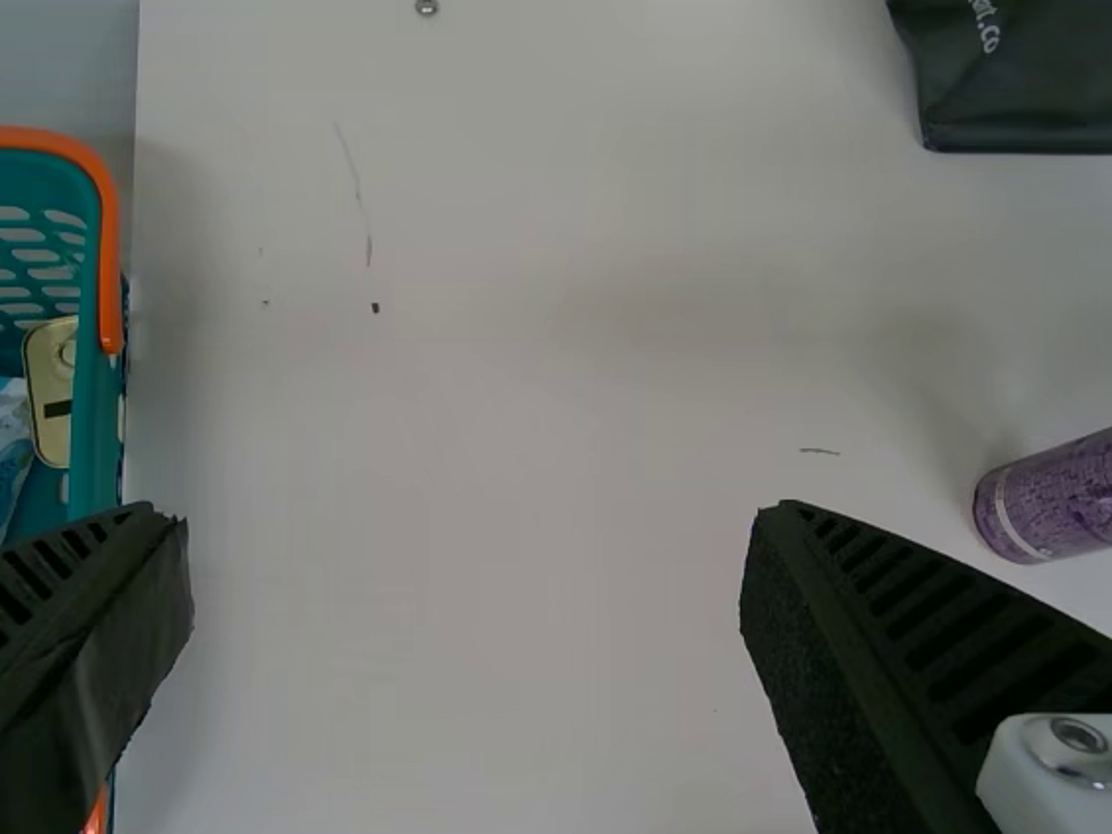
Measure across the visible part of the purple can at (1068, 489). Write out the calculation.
Physical span ~ 5.3 cm
Edges: (1054, 447), (1089, 551)
Span in pixels = sqrt((1089 - 1054)**2 + (551 - 447)**2) = 110 px
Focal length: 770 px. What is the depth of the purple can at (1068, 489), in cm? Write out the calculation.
Depth = focal length * physical span / span in pixels = 770 * 5.3 / 110 = 37.1 cm
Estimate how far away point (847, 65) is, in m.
0.499
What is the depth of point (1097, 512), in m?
0.350
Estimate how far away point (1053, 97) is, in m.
0.469
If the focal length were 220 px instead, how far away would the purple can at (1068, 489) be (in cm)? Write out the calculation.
Depth = focal length * physical span / span in pixels = 220 * 5.3 / 110 = 10.6 cm
